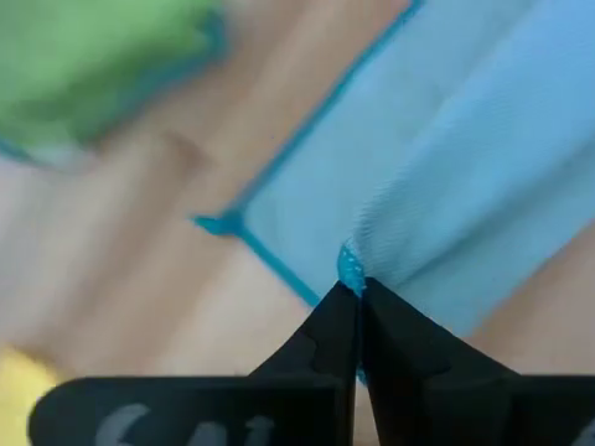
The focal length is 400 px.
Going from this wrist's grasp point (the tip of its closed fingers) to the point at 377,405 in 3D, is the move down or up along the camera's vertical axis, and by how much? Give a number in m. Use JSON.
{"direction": "down", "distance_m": 0.018}

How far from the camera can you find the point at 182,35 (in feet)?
0.66

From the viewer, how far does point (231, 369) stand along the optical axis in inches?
8.31

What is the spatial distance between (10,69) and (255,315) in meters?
0.19

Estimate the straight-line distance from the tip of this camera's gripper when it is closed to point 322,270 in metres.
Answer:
0.10

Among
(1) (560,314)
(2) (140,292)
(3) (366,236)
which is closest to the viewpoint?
(3) (366,236)

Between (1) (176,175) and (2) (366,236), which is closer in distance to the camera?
(2) (366,236)

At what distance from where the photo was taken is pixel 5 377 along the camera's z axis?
24.4 cm

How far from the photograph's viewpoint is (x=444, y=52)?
0.20 m

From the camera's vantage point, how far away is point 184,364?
21.8 cm

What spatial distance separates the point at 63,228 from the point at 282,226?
0.14 m

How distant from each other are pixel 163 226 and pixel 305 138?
3.76 inches

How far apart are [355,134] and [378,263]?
0.11 m

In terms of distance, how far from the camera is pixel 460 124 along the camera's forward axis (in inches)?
5.03

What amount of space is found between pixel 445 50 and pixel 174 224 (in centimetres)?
17.5

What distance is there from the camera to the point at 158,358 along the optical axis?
0.730 feet

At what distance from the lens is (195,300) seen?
0.729 feet

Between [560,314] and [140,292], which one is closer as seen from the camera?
[560,314]

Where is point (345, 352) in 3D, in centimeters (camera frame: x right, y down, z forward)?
(0.8, 2.1, 6.5)

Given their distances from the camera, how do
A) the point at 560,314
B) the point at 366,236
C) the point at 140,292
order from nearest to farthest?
the point at 366,236, the point at 560,314, the point at 140,292

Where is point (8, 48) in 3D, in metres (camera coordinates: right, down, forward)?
(-0.159, -0.096, 0.228)

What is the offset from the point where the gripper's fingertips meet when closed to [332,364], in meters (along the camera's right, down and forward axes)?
(-0.010, 0.001, -0.048)

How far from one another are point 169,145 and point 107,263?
0.08 metres

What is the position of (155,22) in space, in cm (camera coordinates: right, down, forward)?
(-7.0, -10.0, 20.3)

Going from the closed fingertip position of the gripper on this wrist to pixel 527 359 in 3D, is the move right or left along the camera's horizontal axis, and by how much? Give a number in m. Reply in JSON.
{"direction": "right", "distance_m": 0.090}

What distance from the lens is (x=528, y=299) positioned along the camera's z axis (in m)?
0.18
